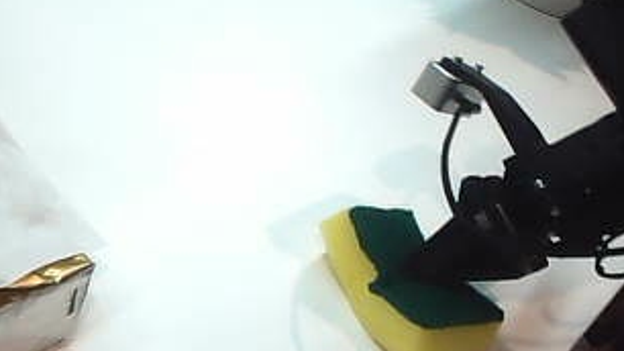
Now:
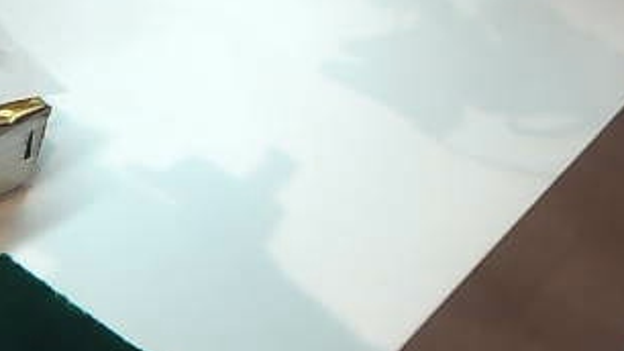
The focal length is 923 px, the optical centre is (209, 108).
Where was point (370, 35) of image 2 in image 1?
[398, 180]
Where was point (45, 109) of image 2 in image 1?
[90, 266]
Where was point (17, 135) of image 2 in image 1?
[62, 293]
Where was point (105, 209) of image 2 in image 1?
out of view
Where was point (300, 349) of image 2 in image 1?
out of view
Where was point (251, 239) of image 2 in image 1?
out of view
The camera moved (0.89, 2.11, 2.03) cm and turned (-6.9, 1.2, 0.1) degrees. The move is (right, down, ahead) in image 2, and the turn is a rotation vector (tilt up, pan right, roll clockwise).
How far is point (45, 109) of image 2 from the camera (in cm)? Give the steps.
In image 1: (90, 266)
Lens distortion: small
With the camera's turn undone = (90, 266) rotated by (6.9, -1.2, -0.1) degrees = (72, 154)
Disparity in y = 154 − 109 = 45 px
Pixels from centre = 154 − 108 = 46 px
Depth = (focal length × move down − pixels from centre × move ahead) / disparity = (923 × 2.11 − 46 × 2.03) / 45 = (1947.53 − 93.38) / 45 = 1854.15 / 45 = 41.2 cm
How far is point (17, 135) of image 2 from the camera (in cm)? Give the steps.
In image 1: (62, 293)
Lens distortion: small
With the camera's turn undone = (62, 293) rotated by (6.9, -1.2, -0.1) degrees = (45, 180)
Disparity in y = 180 − 135 = 45 px
Pixels from centre = 180 − 108 = 72 px
Depth = (focal length × move down − pixels from centre × move ahead) / disparity = (923 × 2.11 − 72 × 2.03) / 45 = (1947.53 − 146.16) / 45 = 1801.37 / 45 = 40.0 cm
